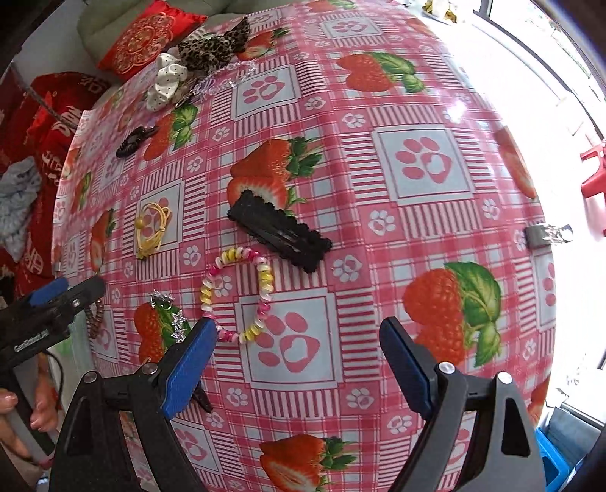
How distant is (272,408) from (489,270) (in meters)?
0.20

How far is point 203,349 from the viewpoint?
9.4 centimetres

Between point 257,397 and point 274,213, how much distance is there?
0.470 ft

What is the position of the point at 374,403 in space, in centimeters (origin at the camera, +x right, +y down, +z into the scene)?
(5.5, 10.4, 13.7)

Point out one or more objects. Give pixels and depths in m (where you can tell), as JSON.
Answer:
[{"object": "black clip", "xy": [280, 235], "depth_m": 0.164}, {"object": "spiral band", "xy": [238, 294]}]

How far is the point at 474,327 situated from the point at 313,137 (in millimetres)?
196

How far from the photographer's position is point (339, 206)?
16.3 centimetres

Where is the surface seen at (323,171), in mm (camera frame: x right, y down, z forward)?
(20, -67, 169)

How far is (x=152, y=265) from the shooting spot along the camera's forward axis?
200mm

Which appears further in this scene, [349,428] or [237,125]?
[237,125]

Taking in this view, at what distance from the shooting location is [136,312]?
0.656 ft

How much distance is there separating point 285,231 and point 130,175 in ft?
0.79

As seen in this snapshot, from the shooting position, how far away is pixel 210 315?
0.17 metres

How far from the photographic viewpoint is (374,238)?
154mm

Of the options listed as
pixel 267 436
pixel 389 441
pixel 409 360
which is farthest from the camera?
pixel 267 436

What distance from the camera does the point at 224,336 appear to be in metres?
0.17

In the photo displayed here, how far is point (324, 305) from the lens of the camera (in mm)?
157

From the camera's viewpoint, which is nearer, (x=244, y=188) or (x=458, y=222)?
(x=458, y=222)
